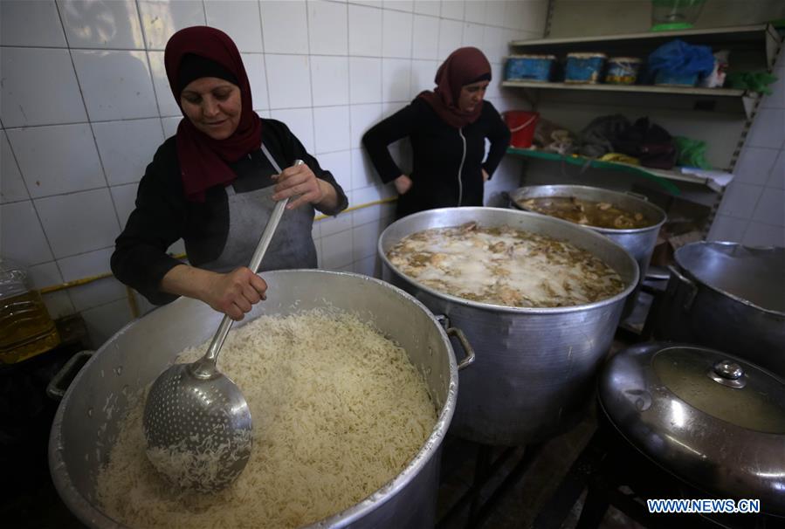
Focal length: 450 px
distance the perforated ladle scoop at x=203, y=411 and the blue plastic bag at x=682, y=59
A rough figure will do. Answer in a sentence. Measured in 3D, the distance from the perforated ladle scoop at x=203, y=411 to the blue plastic bag at x=682, y=59 is 2.05 meters.
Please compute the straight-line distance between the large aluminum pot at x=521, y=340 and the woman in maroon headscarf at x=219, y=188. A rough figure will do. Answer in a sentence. The distance from the large aluminum pot at x=521, y=340 to the woman in maroon headscarf at x=219, y=188 is 0.74 meters.
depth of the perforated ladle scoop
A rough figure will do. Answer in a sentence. Measured from the camera, the perforated ladle scoop is 0.75 meters away.
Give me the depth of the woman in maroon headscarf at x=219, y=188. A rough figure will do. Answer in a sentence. The depth of the woman in maroon headscarf at x=219, y=188 is 1.03 meters.
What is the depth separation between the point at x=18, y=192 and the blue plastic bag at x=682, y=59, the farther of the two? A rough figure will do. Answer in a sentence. The depth offset of the blue plastic bag at x=682, y=59 relative to the point at x=18, y=192 is 0.66 meters.
